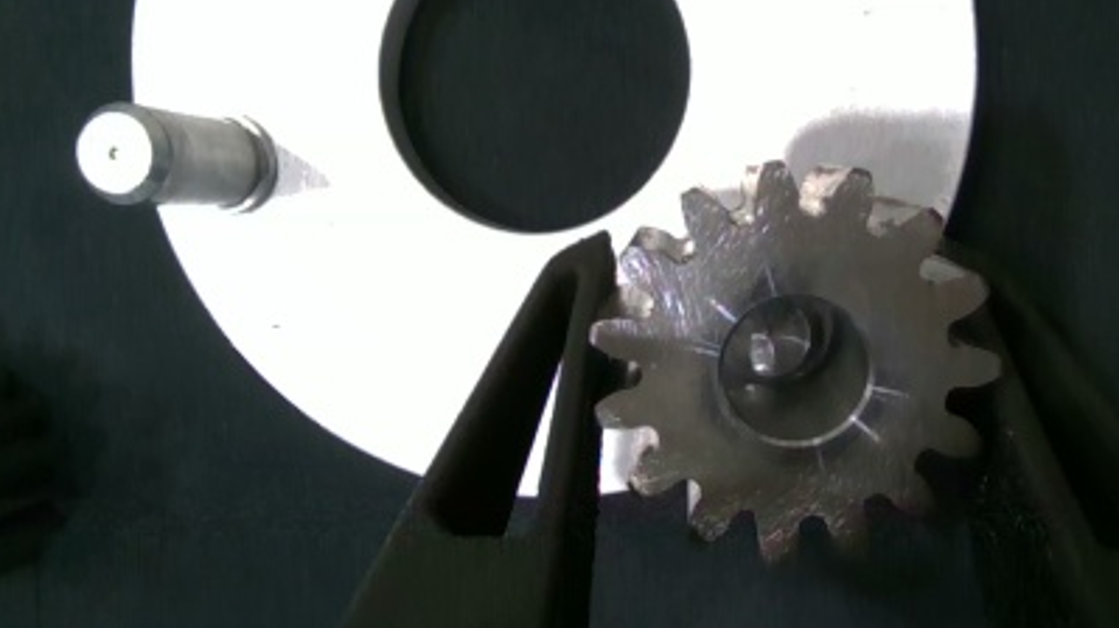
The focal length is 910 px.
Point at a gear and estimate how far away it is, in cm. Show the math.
Position in the image: (789, 315)
Edge pixels: (756, 169), (828, 529)
Span in the image = √((828 - 756)² + (529 - 169)²) = 367 px
Physical span ≈ 3.8 cm
Depth = focal length × physical span / span in the image = 910 × 3.8 / 367 = 9.4 cm
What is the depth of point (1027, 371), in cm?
9.9
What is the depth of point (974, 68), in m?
0.136
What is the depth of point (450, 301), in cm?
14.7
